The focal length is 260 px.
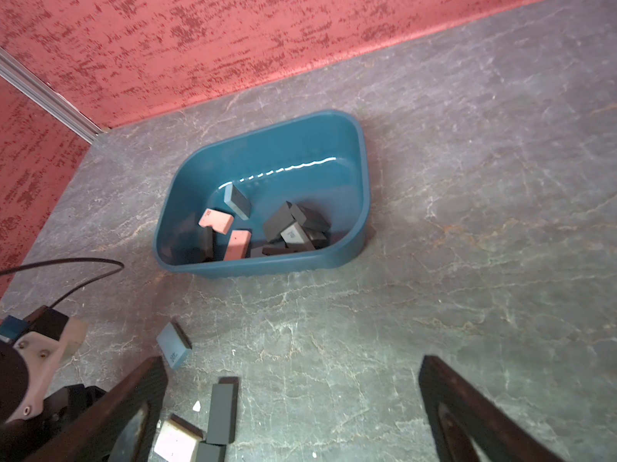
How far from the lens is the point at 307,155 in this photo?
33.5cm

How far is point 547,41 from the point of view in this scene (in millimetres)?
315

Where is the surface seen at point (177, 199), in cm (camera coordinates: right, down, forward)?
(-17.1, -3.8, 32.5)

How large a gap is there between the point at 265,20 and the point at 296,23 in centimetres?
5.1

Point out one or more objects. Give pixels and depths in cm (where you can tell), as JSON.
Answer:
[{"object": "storage box", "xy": [266, 270]}, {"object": "eraser", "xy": [174, 345], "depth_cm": 28.6}]

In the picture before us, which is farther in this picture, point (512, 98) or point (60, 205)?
point (60, 205)

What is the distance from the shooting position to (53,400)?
189 millimetres

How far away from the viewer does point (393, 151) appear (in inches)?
12.50

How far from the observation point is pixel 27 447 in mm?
169

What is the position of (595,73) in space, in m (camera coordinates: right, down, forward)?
(0.289, -0.149, 0.280)

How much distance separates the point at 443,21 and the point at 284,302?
44.2cm

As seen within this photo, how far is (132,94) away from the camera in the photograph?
556 millimetres

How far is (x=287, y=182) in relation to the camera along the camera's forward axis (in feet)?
1.127

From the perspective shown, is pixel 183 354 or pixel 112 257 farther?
pixel 112 257

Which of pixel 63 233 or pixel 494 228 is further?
pixel 63 233

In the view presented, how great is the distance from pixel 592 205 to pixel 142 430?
335 mm

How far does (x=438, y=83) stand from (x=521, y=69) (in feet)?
0.271

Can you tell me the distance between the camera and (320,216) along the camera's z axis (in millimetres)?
295
